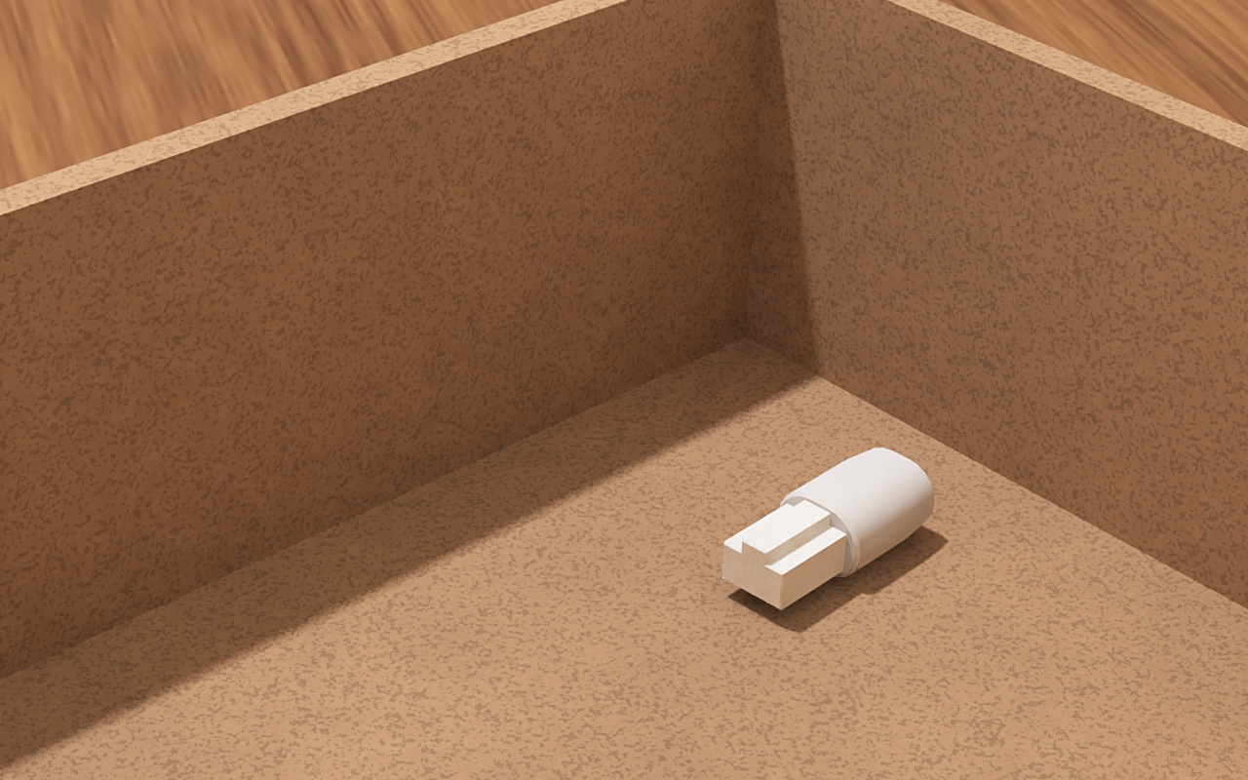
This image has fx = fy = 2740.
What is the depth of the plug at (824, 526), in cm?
41.1
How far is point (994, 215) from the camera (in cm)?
42.5
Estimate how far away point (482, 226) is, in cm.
42.1
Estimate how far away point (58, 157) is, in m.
0.539
